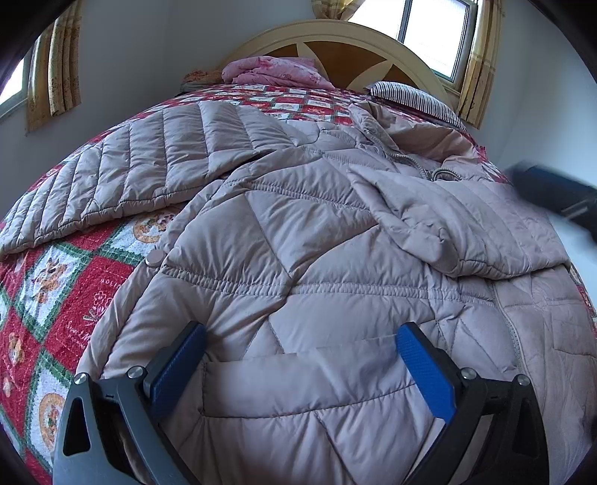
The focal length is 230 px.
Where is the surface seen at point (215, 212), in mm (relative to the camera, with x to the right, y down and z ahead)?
(-62, -32, 159)

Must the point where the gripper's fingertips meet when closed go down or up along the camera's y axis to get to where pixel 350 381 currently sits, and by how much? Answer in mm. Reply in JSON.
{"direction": "down", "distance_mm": 26}

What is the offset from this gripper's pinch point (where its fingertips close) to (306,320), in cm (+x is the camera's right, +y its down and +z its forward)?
(0.4, -0.1, -1.1)

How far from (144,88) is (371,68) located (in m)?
1.691

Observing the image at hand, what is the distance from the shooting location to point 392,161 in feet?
0.954

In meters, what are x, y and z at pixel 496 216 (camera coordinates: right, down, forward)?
(0.193, -0.039, 0.162)

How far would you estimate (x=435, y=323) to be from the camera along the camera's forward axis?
0.121m

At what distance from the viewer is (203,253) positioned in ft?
0.444

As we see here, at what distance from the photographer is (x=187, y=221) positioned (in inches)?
6.06

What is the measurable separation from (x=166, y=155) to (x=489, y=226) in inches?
13.10

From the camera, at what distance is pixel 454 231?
0.453 ft

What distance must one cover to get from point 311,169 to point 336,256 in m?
0.107

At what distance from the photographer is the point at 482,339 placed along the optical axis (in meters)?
0.106

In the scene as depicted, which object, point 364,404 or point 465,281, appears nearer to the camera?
point 364,404

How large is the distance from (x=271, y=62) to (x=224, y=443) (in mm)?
1387

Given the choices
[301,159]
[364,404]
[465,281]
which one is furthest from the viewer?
[301,159]

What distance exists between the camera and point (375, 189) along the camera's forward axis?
0.198 metres

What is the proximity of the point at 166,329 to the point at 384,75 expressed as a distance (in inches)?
70.60

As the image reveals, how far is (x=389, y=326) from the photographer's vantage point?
12.0 cm

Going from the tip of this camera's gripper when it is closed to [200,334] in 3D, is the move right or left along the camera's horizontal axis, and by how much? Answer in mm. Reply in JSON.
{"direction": "left", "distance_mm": 48}

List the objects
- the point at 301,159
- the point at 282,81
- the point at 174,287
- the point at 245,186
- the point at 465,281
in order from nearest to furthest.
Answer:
1. the point at 174,287
2. the point at 465,281
3. the point at 245,186
4. the point at 301,159
5. the point at 282,81

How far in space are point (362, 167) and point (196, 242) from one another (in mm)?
179

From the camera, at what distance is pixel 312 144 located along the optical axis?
260mm

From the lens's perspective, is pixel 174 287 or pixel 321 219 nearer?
pixel 174 287

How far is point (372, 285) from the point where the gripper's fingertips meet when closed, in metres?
0.048

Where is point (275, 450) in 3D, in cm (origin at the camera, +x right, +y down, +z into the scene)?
(-1.1, 8.8, 7.6)
